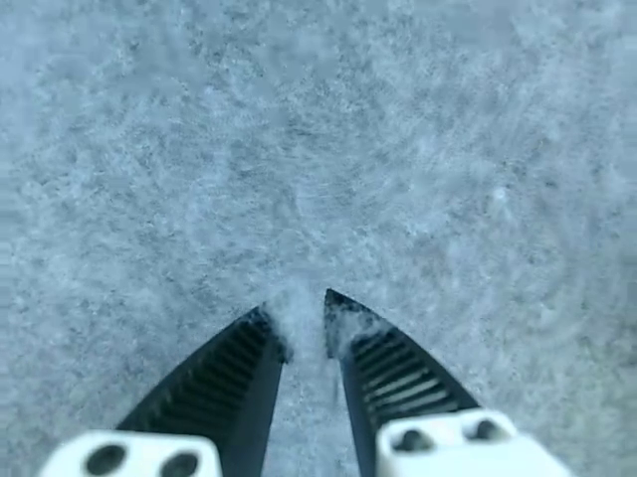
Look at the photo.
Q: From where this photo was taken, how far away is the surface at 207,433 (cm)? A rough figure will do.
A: 8 cm
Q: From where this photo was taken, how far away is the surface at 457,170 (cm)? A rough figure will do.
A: 15 cm
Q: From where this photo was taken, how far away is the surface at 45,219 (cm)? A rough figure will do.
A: 15 cm
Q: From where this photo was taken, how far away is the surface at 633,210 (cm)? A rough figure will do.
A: 15 cm
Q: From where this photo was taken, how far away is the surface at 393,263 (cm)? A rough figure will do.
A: 15 cm
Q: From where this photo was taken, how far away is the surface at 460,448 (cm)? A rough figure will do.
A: 7 cm
